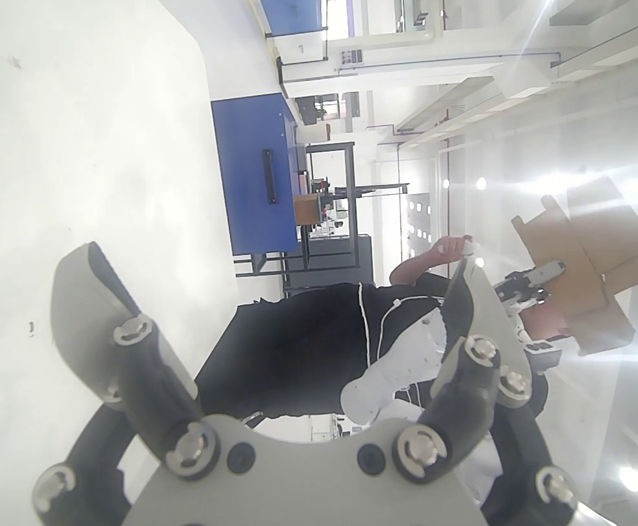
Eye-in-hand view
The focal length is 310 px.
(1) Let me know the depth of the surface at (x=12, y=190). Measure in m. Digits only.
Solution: 0.2
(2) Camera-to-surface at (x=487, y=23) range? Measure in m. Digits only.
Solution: 5.0
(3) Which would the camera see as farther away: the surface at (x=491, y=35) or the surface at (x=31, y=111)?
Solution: surface at (x=491, y=35)
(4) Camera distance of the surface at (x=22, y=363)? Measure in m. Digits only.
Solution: 0.2
